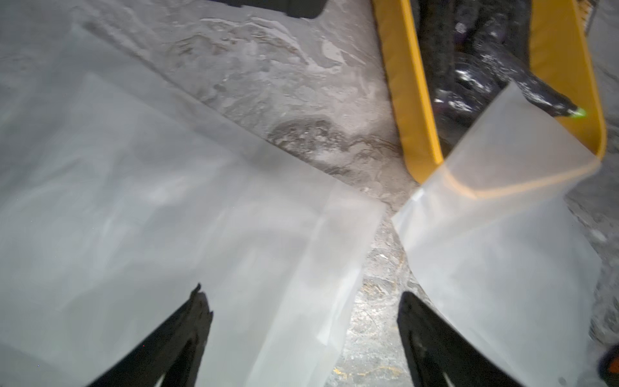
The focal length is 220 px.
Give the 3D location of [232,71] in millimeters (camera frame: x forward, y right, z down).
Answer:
(243, -80, -117)

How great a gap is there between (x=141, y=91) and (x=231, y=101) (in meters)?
0.088

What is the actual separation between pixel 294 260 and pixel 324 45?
0.243 m

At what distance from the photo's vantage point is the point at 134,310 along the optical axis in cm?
20.7

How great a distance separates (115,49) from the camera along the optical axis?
21.9 cm

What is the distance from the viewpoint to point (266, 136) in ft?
0.804

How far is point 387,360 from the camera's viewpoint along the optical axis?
255 mm

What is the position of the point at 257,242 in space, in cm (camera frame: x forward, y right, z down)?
(23.2, -5.1, 5.9)

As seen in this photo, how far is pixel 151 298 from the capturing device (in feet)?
0.687

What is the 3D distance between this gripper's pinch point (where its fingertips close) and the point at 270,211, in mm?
150

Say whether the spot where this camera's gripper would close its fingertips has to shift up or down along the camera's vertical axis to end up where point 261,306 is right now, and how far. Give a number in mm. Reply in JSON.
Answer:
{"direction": "down", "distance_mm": 71}

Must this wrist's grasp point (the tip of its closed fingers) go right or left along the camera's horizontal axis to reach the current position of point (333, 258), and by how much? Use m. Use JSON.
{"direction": "right", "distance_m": 0.033}

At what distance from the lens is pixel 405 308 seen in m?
0.089

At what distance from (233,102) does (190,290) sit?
7.42 inches

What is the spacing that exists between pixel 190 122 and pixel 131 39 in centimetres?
9.8

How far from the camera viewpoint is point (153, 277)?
0.210m

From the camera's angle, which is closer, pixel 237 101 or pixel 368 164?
pixel 237 101

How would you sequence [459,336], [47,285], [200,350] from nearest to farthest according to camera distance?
[459,336] < [200,350] < [47,285]

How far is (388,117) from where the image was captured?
27.9cm

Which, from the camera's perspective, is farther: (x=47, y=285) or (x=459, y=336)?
(x=47, y=285)

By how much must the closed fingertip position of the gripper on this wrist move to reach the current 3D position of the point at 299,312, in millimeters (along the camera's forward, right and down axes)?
(141, -6, 82)

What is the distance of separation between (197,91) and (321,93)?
5.50 inches

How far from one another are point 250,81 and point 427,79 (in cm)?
19.4

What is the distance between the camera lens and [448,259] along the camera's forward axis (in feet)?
0.924

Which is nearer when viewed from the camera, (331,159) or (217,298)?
(217,298)

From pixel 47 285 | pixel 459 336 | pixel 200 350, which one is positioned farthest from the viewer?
pixel 47 285

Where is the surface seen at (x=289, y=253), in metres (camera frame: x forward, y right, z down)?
(0.239, -0.018, 0.072)
